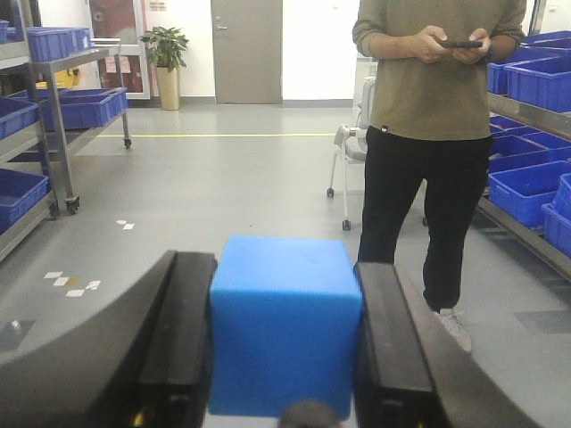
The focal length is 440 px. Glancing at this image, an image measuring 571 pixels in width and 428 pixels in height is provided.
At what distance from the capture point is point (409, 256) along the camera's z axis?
2.132 metres

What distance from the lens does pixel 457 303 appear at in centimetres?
179.9

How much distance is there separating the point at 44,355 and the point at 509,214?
2289mm

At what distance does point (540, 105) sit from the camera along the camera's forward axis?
70.92 inches

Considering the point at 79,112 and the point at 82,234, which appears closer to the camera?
the point at 82,234

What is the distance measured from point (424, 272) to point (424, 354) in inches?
68.72

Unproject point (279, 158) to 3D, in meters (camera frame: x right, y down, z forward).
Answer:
(0.048, -0.302, 3.574)

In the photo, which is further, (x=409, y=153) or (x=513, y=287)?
(x=513, y=287)

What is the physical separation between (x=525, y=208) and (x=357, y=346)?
2.110 m

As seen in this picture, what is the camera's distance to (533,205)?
1.913 meters

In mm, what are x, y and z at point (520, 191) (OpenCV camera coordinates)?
(1168, -22, 2128)

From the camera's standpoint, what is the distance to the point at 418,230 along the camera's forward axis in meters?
2.383

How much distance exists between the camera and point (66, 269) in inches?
79.65

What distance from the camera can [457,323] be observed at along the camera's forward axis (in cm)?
164.9

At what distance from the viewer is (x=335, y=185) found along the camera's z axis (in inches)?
118.85

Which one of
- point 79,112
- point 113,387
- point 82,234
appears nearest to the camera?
point 113,387

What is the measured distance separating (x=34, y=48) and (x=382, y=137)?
1.943 m
